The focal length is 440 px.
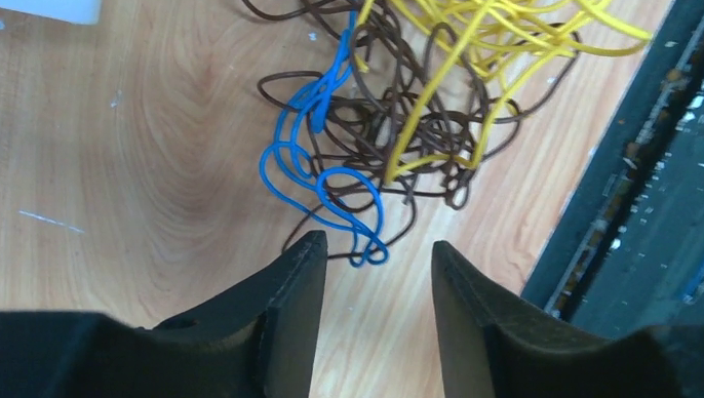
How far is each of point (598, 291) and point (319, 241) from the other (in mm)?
178

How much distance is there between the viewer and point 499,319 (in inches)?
3.09

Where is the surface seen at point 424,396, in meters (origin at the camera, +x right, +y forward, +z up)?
(0.040, 0.241, -0.108)

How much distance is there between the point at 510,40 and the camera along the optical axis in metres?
0.171

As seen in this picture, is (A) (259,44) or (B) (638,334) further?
(A) (259,44)

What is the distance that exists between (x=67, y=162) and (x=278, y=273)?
11.4 cm

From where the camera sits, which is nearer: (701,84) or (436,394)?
(701,84)

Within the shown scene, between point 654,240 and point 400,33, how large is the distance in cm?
17.7

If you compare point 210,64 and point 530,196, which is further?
point 530,196

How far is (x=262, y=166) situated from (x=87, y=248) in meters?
0.077

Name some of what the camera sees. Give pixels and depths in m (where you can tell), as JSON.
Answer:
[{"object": "blue cable", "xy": [319, 104]}, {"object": "table", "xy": [91, 145], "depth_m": 0.169}]

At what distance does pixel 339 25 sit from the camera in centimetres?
16.5

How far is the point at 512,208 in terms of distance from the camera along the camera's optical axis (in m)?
0.205

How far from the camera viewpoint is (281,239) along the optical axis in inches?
7.65

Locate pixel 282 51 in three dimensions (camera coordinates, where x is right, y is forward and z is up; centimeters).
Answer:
(-2.6, 16.6, 5.5)

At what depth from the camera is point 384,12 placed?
0.522 feet

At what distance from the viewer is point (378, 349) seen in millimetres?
224

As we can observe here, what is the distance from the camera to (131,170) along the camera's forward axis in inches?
6.88
